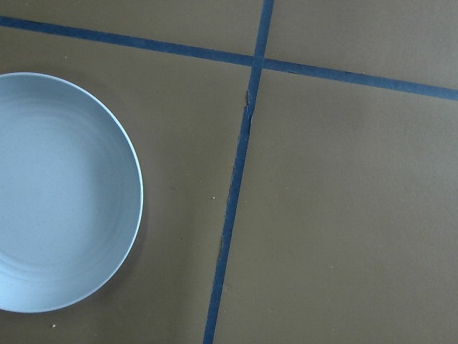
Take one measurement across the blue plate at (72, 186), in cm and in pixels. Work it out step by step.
True size ≈ 20.9 cm
Edge pixels: (71, 83), (71, 303)
Size in the image = 303 - 83 = 220 px
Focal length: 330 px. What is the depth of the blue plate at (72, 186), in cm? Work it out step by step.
Distance from the camera = focal length · true size / size in the image = 330 · 20.9 / 220 = 31.3 cm
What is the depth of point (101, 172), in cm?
33.1
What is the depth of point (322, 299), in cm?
33.7
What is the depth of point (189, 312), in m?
0.341
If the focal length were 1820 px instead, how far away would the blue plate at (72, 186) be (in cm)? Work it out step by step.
Distance from the camera = focal length · true size / size in the image = 1820 · 20.9 / 220 = 172.9 cm
